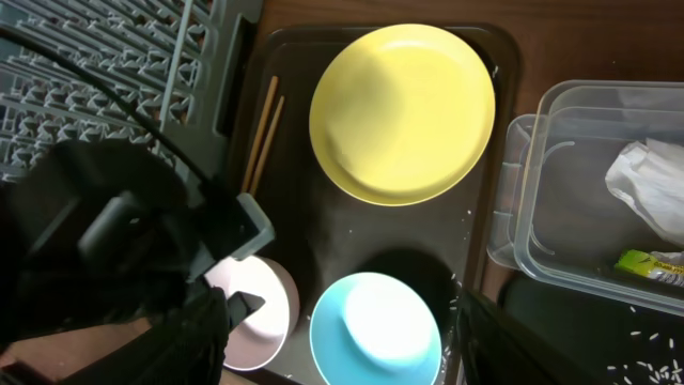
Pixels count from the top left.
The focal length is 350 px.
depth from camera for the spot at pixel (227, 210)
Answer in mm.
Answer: 277mm
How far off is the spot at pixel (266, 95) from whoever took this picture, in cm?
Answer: 42.5cm
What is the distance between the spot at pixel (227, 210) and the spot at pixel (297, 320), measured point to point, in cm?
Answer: 16.4cm
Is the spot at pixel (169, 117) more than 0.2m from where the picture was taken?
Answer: yes
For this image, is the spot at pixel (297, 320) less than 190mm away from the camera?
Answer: no
